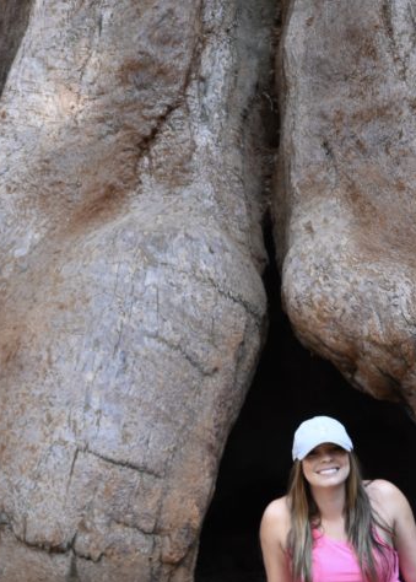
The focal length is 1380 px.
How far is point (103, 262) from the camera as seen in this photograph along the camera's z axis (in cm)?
436

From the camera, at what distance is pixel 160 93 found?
4769 millimetres

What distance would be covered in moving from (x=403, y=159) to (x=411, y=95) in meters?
0.22

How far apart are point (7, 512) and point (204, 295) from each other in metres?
0.89

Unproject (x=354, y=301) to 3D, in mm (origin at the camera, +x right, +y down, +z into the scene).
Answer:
(442, 31, 4172)

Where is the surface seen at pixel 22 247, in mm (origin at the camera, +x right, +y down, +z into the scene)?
(-608, -144, 4549)

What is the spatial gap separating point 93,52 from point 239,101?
55cm

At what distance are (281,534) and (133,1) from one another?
1950 millimetres

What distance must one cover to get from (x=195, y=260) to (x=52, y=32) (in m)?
1.05

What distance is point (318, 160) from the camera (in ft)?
15.0

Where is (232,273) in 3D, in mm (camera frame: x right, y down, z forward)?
(79, -58, 4433)

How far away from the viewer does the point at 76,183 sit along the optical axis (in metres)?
4.65

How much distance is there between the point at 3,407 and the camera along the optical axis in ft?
13.8

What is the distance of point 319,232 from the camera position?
437 centimetres

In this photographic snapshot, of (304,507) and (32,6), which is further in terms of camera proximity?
(32,6)

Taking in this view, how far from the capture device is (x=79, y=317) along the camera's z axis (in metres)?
4.27

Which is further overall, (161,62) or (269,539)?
(161,62)

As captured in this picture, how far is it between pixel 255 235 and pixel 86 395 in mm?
914

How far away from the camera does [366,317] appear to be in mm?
4148

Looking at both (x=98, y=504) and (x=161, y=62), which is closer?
(x=98, y=504)

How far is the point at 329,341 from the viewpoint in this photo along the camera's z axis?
4224 mm
